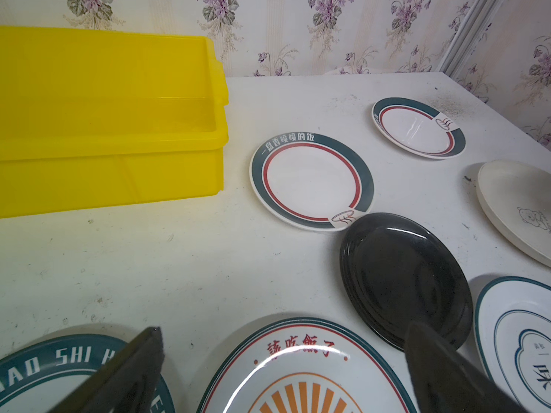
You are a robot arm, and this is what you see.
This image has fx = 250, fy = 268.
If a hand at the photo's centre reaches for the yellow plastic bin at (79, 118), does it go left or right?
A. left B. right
A. left
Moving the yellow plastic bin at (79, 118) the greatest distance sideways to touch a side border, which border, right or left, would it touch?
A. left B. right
B. right
